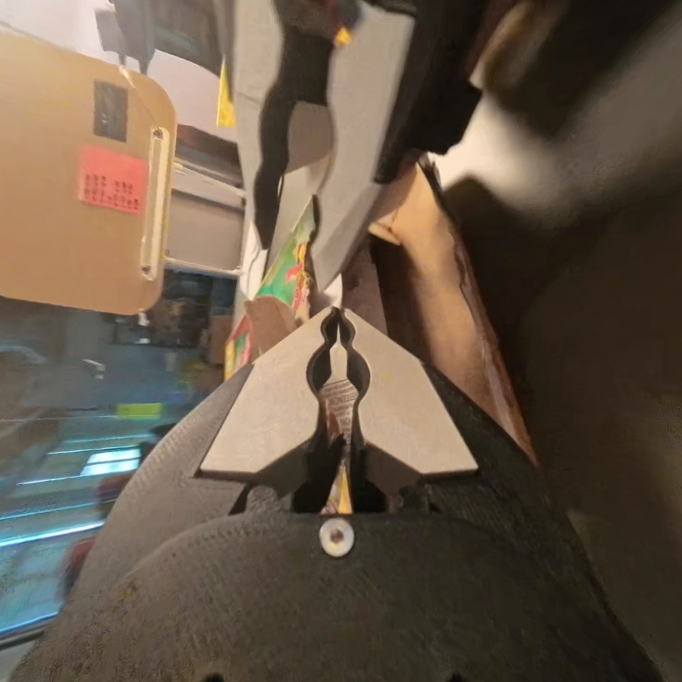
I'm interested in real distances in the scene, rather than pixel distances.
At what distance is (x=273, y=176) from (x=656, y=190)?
145 mm

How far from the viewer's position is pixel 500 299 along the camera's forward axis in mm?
136

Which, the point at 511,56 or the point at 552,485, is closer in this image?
the point at 552,485

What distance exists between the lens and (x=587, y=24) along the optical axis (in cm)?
11.4

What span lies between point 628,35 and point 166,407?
18.468 feet

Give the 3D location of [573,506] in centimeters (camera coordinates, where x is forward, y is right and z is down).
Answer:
(10.6, 8.6, 6.1)

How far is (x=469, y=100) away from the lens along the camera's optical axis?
0.103 metres

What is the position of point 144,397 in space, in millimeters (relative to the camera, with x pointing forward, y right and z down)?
(4573, -3114, 889)

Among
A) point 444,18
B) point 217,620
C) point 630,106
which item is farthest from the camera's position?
point 630,106

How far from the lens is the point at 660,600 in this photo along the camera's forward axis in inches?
3.39

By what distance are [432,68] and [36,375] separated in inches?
225.99

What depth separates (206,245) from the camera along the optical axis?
12.565 ft

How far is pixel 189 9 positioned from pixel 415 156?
300.6cm

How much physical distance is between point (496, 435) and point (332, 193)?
0.102 metres

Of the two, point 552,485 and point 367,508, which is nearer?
point 552,485

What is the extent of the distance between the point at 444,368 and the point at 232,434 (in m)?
0.113

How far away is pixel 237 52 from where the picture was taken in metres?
0.112

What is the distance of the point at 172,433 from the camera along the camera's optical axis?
7.3 centimetres

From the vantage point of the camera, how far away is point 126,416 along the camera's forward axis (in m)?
4.663

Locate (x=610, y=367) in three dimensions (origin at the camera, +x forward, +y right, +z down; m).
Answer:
(0.100, 0.095, 0.009)

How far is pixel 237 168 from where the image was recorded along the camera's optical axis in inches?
105.56

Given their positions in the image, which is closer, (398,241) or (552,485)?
(552,485)

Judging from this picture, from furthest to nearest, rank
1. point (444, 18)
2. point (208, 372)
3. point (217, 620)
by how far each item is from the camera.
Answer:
point (208, 372)
point (444, 18)
point (217, 620)
